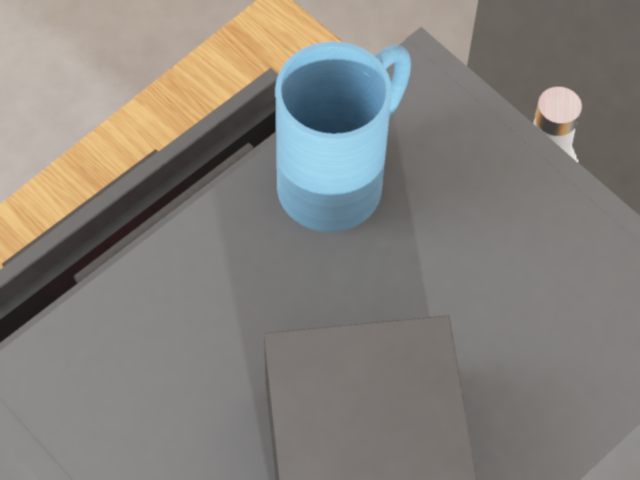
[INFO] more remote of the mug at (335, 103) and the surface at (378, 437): The mug at (335, 103)
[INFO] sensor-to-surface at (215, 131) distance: 120.9 centimeters
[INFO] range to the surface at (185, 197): 107.2 centimeters
